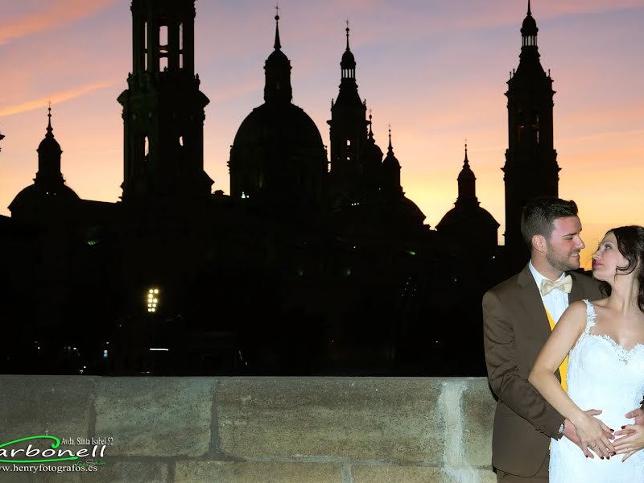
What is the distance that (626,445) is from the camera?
194 inches

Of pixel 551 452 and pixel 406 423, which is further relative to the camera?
pixel 406 423

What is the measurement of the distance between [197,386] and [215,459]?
47 centimetres

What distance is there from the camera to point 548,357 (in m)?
5.07

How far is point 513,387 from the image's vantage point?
5.25m

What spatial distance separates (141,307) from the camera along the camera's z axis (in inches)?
2908

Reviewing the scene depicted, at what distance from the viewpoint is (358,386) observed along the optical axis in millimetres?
6697

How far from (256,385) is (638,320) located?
264cm

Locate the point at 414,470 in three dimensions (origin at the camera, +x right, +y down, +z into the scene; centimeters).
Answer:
(57, 141, 661)

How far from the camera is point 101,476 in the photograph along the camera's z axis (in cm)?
686

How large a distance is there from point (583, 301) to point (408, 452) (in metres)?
1.95

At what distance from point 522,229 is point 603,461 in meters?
1.32

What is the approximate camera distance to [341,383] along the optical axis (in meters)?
6.72

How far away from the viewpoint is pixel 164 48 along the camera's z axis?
7822cm

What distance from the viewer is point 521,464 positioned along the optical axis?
5378 millimetres

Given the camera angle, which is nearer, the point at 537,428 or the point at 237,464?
the point at 537,428

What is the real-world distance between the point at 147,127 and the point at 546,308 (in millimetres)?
76043

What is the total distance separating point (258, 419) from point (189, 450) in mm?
492

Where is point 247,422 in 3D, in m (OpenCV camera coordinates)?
(-0.47, 1.15, 6.82)

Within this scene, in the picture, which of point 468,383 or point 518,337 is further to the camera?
point 468,383

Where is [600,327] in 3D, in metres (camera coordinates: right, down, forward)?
(1.31, 0.40, 5.04)
